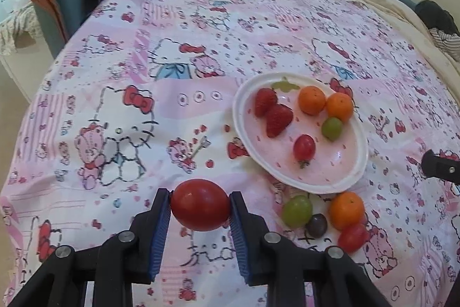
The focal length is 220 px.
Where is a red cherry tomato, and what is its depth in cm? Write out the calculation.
Position in the image: (200, 204)
Endpoints: (170, 205), (229, 205)
Size in the image = 229 - 170 = 59 px
Real size ≈ 3.1 cm
Distance from the camera = focal length · real size / size in the image = 220 · 3.1 / 59 = 11.6 cm
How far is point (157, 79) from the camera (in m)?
0.28
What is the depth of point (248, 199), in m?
0.21
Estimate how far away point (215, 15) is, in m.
0.44
